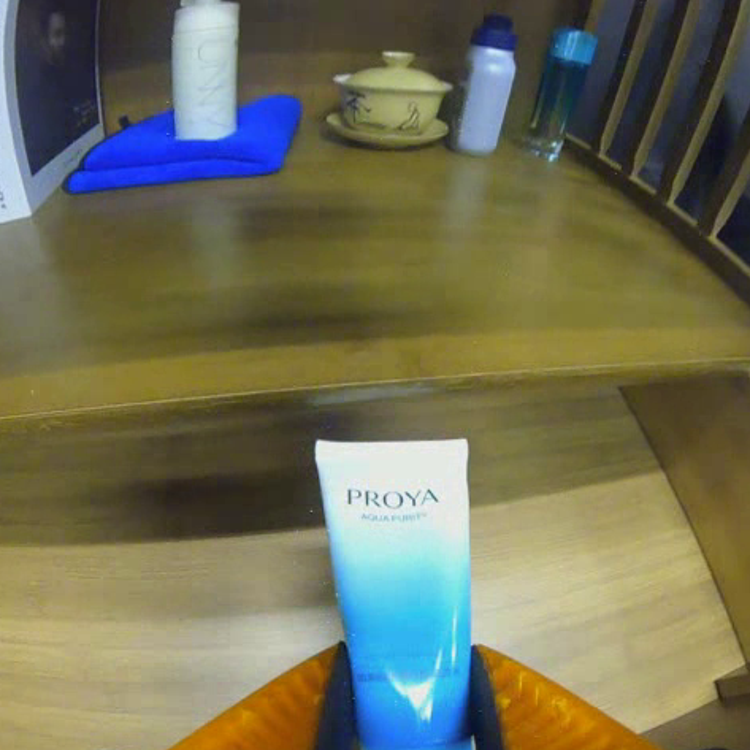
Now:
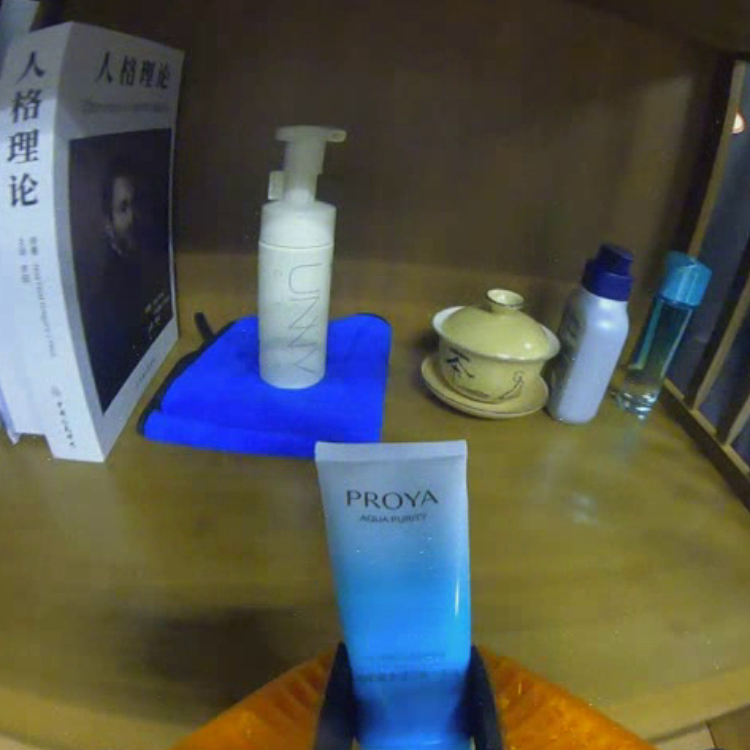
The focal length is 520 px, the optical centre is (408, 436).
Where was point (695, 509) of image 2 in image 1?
[605, 222]
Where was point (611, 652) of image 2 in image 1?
[520, 299]
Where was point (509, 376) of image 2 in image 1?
[404, 107]
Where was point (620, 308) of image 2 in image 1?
[507, 56]
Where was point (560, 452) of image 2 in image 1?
[469, 177]
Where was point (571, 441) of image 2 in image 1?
[478, 169]
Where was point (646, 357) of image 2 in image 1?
[546, 113]
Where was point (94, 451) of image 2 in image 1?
[23, 208]
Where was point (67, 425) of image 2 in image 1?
[0, 192]
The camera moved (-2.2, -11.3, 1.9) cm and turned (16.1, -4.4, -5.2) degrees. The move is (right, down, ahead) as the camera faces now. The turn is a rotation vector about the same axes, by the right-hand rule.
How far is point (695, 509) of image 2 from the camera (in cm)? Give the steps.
Match in image 1: (605, 222)
Lens distortion: too large to triangulate
Estimated depth ≈ 29.1 cm
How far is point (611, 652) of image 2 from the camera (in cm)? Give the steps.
Match in image 1: (520, 299)
Lens distortion: too large to triangulate
Estimated depth ≈ 20.3 cm
